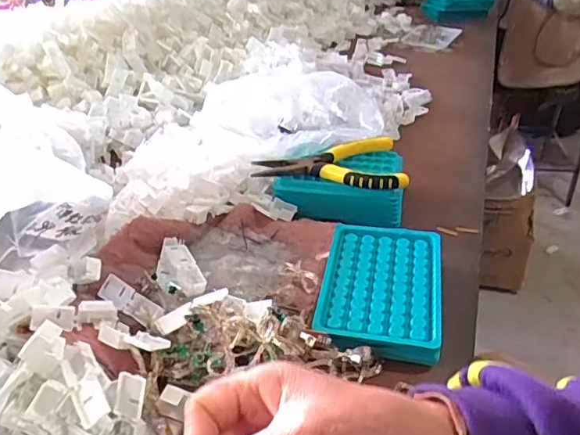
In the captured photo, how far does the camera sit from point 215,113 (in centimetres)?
64.6

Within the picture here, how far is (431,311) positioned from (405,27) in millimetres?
836

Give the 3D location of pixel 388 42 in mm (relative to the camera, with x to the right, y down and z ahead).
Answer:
(192, -340, 1035)

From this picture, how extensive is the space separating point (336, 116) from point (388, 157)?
11.6 cm

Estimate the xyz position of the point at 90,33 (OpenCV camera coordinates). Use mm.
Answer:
(-300, -277, 807)

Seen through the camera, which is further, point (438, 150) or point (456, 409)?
point (438, 150)

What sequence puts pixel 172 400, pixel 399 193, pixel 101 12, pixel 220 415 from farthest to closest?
pixel 101 12 > pixel 399 193 > pixel 172 400 > pixel 220 415

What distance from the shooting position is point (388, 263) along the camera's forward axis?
1.522 ft

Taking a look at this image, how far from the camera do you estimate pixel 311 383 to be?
25.6 cm

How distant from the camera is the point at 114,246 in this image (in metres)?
0.46

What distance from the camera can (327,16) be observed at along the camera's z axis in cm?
104.3

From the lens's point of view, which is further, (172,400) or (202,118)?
(202,118)

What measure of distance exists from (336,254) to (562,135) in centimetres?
203.2

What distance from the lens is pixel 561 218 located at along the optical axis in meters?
1.82

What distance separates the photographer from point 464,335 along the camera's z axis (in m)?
0.51

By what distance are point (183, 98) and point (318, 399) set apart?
1.980 feet

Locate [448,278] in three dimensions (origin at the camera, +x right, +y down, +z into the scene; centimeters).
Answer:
(14.7, 5.7, 49.5)

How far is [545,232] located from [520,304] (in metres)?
0.42

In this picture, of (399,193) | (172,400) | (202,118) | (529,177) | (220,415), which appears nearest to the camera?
(220,415)

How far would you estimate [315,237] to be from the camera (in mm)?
524

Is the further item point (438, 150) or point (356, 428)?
point (438, 150)

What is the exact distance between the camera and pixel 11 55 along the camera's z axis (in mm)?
771

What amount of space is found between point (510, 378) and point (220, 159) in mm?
379
